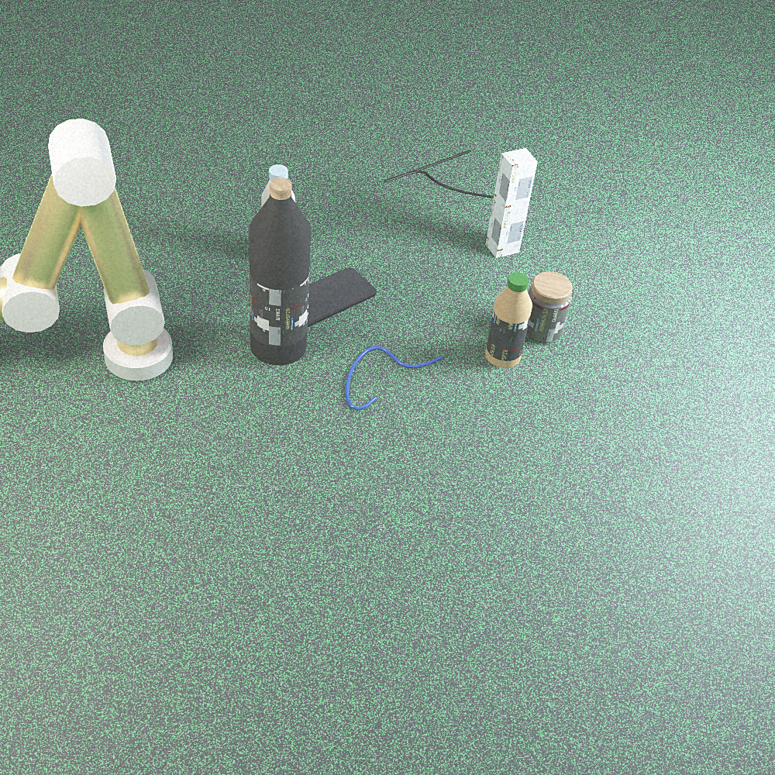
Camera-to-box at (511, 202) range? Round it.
It's roughly 2.0 m from the lens.
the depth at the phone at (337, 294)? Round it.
It's about 2.0 m away.
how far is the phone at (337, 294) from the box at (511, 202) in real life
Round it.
Straight line: 0.3 m.
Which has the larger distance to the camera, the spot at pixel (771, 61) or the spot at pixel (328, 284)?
I think the spot at pixel (771, 61).
